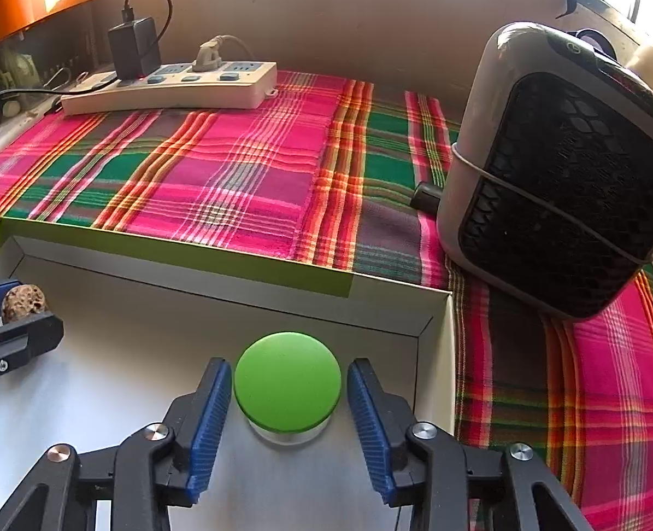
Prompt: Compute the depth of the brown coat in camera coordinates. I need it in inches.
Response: not in frame

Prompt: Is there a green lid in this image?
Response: yes

